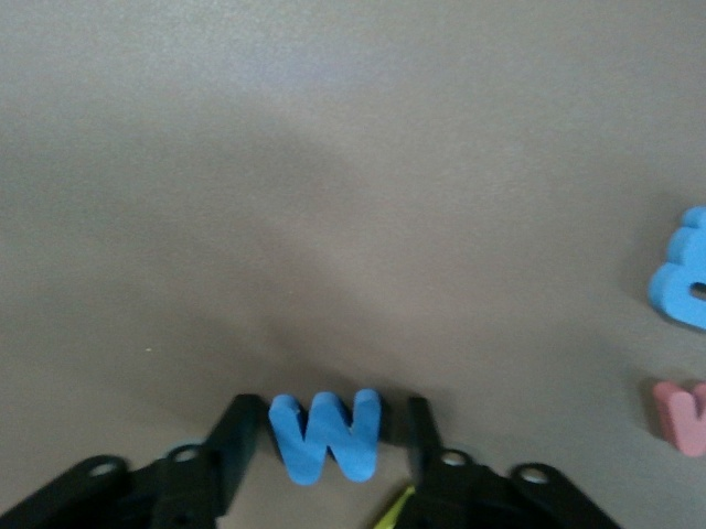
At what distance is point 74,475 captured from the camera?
10.3 cm

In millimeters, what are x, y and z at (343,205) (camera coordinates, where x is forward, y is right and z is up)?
(139, -4, 21)

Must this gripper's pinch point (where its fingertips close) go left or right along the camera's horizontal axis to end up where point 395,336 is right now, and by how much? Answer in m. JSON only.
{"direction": "right", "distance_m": 0.024}

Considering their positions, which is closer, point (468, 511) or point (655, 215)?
point (468, 511)

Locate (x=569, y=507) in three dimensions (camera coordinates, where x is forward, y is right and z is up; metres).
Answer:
(0.094, 0.047, -0.053)

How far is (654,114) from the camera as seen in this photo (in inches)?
5.20

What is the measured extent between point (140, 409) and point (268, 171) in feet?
0.32

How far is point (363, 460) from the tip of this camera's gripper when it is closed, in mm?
20

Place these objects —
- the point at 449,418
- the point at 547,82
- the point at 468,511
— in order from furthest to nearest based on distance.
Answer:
1. the point at 449,418
2. the point at 547,82
3. the point at 468,511

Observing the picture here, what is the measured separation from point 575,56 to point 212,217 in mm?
124

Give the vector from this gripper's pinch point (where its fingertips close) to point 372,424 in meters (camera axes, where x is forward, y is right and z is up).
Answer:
(-0.017, 0.016, 0.009)

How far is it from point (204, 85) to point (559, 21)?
0.11 meters

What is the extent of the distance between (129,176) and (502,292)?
129 mm

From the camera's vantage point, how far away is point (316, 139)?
5.32 inches

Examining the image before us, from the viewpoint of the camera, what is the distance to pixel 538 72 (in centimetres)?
13.0

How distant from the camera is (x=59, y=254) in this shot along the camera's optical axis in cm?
14.4

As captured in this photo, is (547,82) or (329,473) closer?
(547,82)

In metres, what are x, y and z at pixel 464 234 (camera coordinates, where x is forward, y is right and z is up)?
(0.140, 0.036, 0.011)

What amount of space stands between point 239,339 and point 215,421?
3.3 cm

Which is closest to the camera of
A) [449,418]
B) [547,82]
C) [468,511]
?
[468,511]

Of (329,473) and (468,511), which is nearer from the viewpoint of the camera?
(468,511)

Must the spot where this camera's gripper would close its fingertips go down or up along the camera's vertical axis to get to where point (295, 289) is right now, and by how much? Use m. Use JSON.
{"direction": "up", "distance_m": 0.055}

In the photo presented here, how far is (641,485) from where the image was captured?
15.6cm

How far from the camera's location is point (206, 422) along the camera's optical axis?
15.5cm

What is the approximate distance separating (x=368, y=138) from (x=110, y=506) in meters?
0.12

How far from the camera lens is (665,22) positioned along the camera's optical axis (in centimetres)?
12.7

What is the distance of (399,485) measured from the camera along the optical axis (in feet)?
0.52
